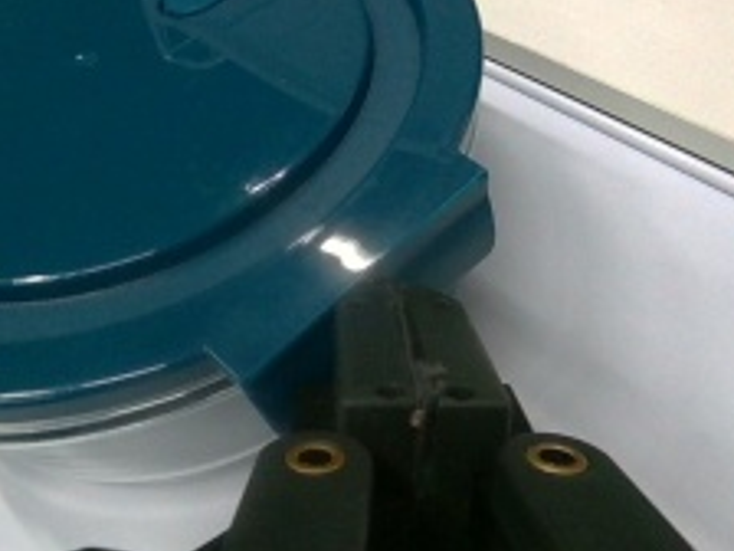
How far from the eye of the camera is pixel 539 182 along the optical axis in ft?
0.66

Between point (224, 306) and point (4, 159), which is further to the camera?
point (4, 159)

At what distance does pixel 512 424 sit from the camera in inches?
3.11

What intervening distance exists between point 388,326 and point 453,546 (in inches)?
1.06

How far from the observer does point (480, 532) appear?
0.08 metres

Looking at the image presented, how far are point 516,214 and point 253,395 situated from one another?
0.12 m

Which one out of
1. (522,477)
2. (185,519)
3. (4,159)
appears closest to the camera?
(522,477)

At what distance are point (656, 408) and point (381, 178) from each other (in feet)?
0.30

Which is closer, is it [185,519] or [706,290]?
[185,519]

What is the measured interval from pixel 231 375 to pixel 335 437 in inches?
0.76

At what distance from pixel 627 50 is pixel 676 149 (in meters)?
0.03

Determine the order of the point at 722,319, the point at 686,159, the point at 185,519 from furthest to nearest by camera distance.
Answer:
1. the point at 686,159
2. the point at 722,319
3. the point at 185,519

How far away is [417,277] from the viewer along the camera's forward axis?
10.4 cm

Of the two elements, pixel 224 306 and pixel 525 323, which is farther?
pixel 525 323

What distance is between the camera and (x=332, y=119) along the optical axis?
0.11m

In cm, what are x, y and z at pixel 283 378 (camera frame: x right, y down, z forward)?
(-1.1, 1.3, 9.0)

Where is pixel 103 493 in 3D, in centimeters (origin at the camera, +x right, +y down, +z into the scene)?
(-5.9, 4.9, 15.4)

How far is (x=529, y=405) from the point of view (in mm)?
160

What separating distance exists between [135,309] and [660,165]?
15.7 cm

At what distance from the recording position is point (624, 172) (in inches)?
7.86

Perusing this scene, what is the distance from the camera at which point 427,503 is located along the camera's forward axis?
3.07 inches

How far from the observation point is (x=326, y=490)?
66mm

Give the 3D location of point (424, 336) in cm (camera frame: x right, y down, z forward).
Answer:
(0.7, 0.7, 8.8)
